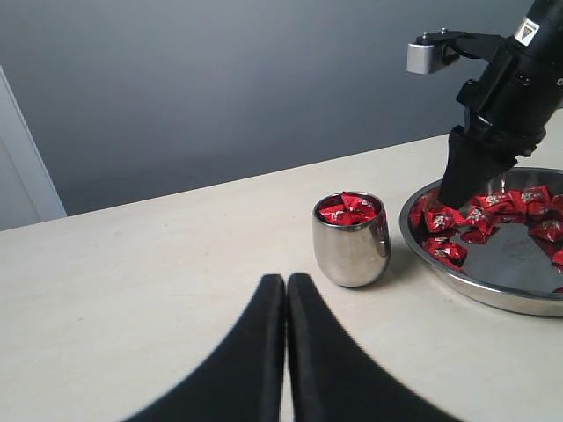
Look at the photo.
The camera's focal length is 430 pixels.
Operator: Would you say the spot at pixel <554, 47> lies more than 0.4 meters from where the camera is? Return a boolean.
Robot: false
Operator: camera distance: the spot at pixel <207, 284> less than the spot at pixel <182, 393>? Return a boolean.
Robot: false
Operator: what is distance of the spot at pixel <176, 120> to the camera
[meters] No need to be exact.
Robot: about 0.92 meters
